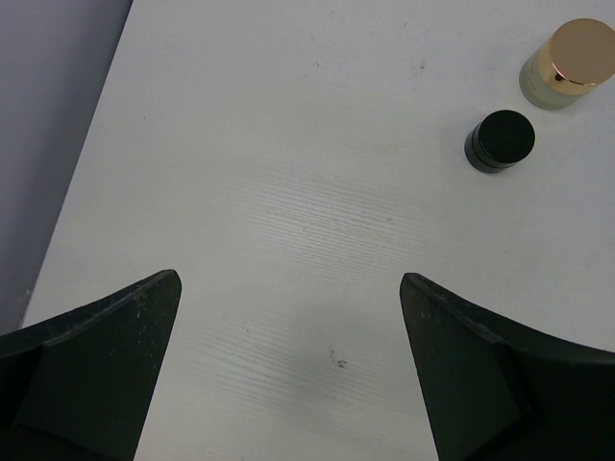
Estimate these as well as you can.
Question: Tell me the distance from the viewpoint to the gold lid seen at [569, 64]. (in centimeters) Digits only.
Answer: 28.6

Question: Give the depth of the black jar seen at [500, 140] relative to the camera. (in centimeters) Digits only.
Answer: 29.6

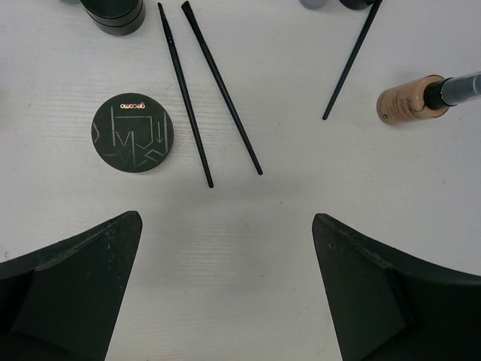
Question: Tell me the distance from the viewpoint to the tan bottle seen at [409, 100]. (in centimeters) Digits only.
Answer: 24.9

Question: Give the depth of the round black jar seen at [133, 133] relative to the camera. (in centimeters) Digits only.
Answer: 22.5

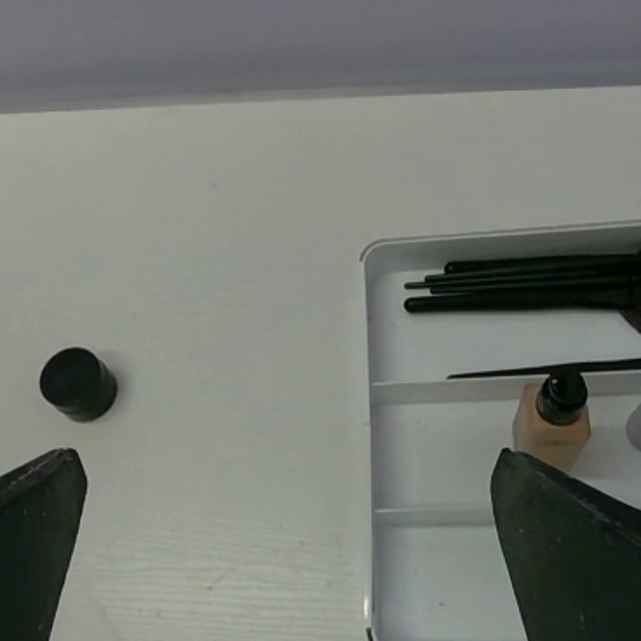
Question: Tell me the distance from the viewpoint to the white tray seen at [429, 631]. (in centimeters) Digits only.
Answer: 38.9

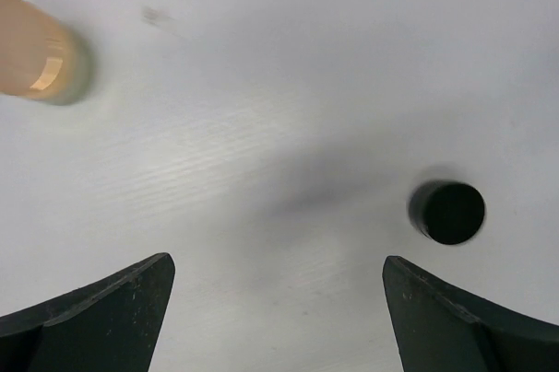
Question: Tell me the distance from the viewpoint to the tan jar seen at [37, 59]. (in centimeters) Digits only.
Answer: 21.3

